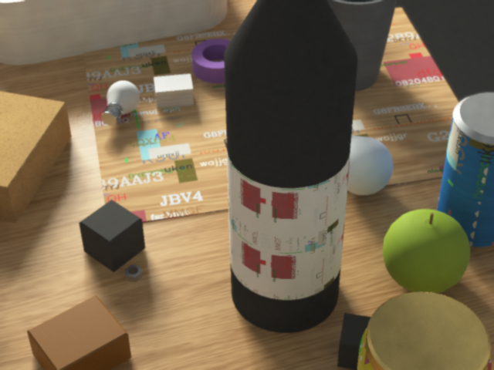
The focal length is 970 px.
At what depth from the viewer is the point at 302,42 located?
0.60 metres

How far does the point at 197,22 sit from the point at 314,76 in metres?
0.49

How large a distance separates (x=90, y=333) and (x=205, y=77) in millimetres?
364

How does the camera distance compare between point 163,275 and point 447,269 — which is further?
point 163,275

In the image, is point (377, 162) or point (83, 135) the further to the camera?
point (83, 135)

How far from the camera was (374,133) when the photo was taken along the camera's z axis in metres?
0.94

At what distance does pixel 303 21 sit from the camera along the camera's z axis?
59.5 cm

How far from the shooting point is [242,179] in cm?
67.2

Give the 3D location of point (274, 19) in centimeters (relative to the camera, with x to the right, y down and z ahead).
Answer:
(1.7, -10.2, 59.7)

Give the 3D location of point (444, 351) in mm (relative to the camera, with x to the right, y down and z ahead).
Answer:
(128, 108, 630)

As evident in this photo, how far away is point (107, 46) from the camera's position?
105.3cm

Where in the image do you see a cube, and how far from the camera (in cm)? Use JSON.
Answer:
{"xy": [112, 235], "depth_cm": 79.2}

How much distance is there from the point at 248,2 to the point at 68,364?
1.827 feet

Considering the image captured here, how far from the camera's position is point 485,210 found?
0.80m

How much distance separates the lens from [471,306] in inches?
30.77

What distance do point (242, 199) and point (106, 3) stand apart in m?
0.41

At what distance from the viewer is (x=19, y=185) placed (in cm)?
85.0

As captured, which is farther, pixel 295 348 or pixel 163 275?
pixel 163 275
